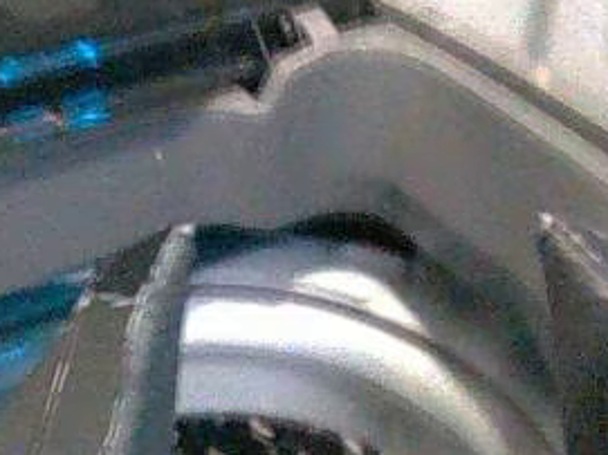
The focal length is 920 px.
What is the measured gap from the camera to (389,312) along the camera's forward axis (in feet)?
1.557

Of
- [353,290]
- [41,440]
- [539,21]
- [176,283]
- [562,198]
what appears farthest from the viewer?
[539,21]

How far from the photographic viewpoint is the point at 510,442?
0.469m

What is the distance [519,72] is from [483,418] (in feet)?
0.577

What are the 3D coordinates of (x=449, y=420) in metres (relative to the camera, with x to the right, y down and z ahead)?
(0.073, 0.096, 0.479)

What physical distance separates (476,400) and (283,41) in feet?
0.662

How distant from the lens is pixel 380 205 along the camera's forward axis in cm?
46.5

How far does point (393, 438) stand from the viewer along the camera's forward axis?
1.650 feet

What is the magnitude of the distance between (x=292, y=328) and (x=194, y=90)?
0.138m

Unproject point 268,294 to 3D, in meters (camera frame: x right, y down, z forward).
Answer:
(-0.019, 0.034, 0.475)

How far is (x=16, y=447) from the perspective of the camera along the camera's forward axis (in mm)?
74

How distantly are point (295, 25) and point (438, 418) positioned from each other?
21.1 cm

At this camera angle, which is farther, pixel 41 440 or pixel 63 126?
pixel 63 126

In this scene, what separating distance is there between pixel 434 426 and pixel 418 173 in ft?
0.447

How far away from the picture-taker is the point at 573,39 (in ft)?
2.373

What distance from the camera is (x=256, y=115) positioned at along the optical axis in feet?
1.329

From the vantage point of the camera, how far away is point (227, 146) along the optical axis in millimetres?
407

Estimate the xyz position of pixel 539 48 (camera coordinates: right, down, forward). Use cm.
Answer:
(18.4, -14.1, 72.0)

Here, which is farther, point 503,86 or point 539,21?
point 539,21

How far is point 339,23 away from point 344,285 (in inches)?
5.41

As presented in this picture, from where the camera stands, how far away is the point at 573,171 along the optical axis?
0.350 meters

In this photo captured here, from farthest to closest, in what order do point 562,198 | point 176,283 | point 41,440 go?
point 562,198
point 176,283
point 41,440

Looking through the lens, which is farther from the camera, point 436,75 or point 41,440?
point 436,75
